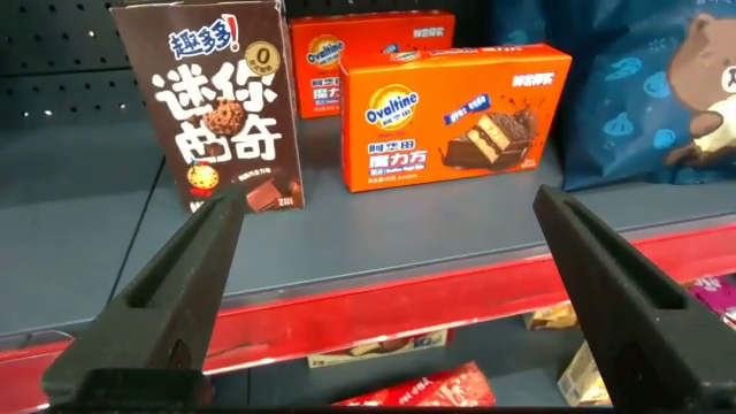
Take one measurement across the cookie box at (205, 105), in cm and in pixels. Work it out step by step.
Physical span: about 8.7 cm
Edges: (150, 111), (291, 98)
Span in the image = sqrt((291 - 150)^2 + (111 - 98)^2) = 142 px
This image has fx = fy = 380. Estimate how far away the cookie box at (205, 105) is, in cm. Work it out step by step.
Depth = focal length * physical span / span in the image = 380 * 8.7 / 142 = 23.3 cm
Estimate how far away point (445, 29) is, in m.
0.40
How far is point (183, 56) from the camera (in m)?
0.21
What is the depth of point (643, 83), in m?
0.28
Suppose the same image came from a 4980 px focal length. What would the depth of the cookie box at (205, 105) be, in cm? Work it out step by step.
Depth = focal length * physical span / span in the image = 4980 * 8.7 / 142 = 305.1 cm
